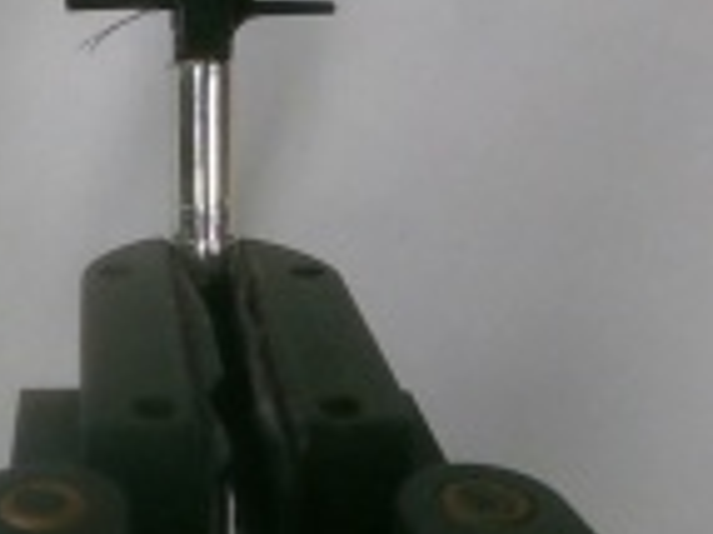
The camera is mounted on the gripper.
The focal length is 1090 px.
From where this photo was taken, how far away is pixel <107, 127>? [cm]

About 14.2 cm.

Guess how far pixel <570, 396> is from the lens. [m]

About 0.157 m.

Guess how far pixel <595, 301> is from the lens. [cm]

About 16.1 cm.

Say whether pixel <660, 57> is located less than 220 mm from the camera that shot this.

Yes.

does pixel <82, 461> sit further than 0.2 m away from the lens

No.

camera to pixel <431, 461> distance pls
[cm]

About 8.3 cm.

